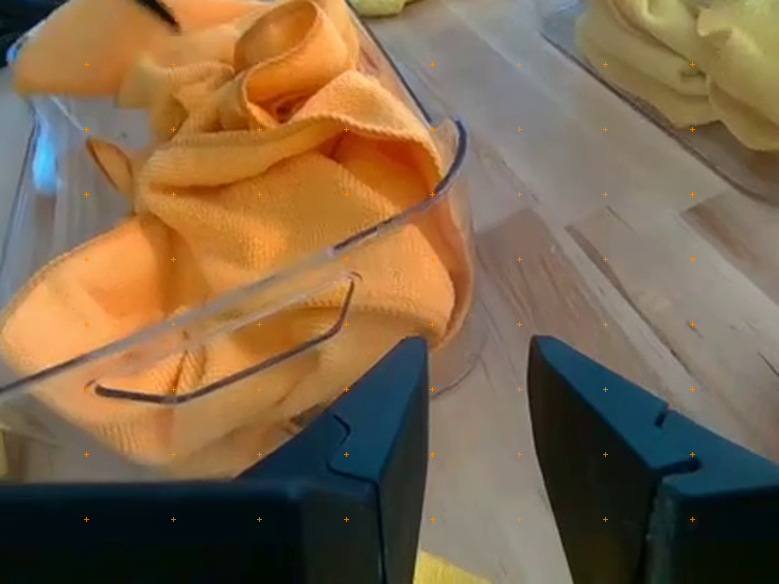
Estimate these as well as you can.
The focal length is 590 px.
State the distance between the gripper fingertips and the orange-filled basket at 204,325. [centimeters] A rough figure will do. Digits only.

8

